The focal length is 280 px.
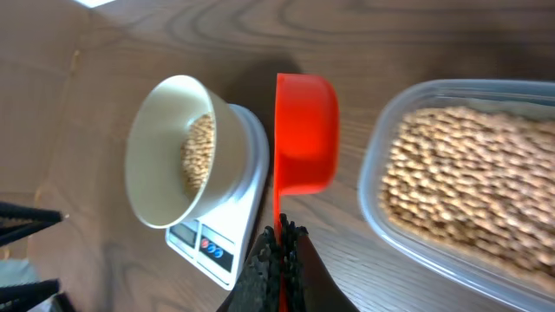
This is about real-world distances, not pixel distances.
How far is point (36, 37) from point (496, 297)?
1.108 meters

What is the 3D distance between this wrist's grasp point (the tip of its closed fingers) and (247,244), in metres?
0.253

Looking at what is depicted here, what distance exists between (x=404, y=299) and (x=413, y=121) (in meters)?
0.151

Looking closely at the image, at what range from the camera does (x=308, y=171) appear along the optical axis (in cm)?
10.3

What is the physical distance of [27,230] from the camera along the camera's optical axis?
0.327 m

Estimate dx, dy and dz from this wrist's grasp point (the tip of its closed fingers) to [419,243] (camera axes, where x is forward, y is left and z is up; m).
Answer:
(0.085, -0.093, -0.023)

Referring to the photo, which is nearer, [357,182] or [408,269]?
[408,269]

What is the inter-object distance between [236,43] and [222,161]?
0.229 meters

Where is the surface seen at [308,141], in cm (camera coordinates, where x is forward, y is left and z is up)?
(10.3, -1.2, 0.5)

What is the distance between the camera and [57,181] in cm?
79.6

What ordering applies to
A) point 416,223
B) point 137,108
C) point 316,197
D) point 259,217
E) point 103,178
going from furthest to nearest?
point 103,178 > point 137,108 > point 259,217 > point 316,197 > point 416,223

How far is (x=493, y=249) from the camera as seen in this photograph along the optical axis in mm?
170

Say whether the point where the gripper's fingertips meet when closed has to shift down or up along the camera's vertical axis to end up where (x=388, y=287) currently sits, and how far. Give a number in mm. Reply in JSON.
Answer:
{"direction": "down", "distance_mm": 82}

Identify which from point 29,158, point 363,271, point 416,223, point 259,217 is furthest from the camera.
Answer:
point 29,158

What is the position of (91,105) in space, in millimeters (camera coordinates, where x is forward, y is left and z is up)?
(732, 480, 129)

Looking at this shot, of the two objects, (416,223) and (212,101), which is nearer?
(416,223)

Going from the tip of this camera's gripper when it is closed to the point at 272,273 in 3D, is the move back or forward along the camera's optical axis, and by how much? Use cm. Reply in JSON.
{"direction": "back", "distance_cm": 2.2}

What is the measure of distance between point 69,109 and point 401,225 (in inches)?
37.82

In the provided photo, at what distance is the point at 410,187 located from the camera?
19.9 centimetres

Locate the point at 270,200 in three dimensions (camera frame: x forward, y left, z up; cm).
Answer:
(33.5, 0.5, -5.5)

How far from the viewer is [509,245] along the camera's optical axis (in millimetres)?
167

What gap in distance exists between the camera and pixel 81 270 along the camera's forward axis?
0.619 m

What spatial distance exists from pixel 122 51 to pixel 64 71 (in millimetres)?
347

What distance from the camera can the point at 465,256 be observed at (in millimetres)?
170

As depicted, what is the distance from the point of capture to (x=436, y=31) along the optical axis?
254 millimetres

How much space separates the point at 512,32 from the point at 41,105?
1.085 metres

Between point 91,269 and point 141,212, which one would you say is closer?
point 141,212
